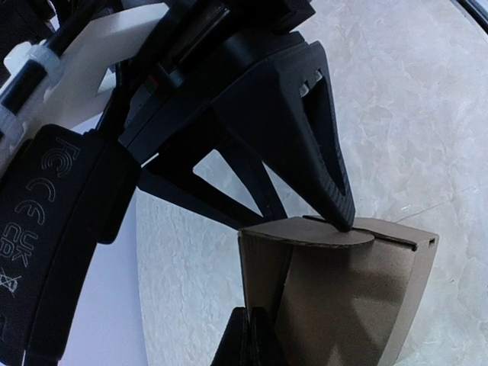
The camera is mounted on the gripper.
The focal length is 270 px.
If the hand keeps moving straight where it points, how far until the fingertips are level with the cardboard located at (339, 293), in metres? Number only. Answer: 0.011
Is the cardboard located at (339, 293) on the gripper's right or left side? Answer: right
